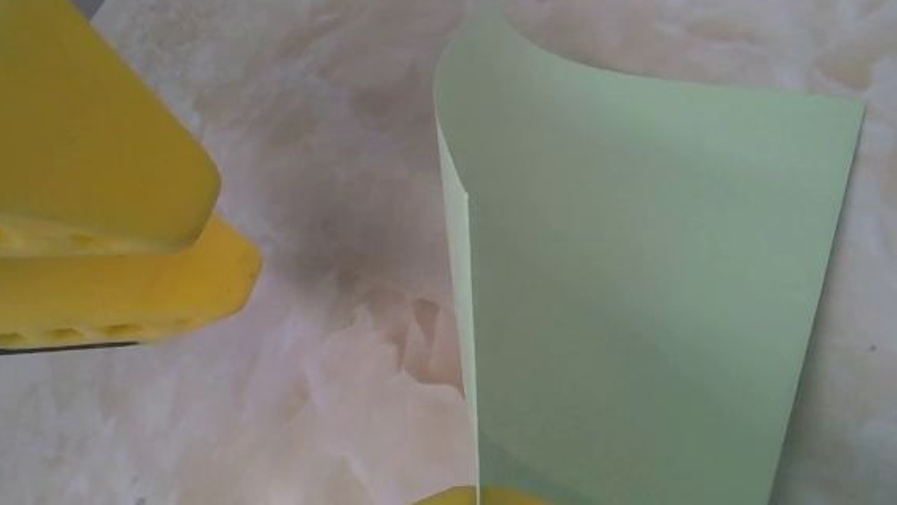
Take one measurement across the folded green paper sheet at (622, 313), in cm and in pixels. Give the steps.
Real size ~ 8.5 cm
Edges: (453, 277), (804, 353)
Apparent size = sqrt((804 - 453)**2 + (353 - 277)**2) = 359 px
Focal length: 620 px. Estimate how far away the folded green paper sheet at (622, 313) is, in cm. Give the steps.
Distance from the camera = focal length * real size / apparent size = 620 * 8.5 / 359 = 14.7 cm
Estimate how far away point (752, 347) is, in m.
0.120
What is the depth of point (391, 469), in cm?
15.3
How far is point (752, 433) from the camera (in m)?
0.114
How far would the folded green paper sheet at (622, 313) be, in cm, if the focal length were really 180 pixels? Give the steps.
Distance from the camera = focal length * real size / apparent size = 180 * 8.5 / 359 = 4.3 cm
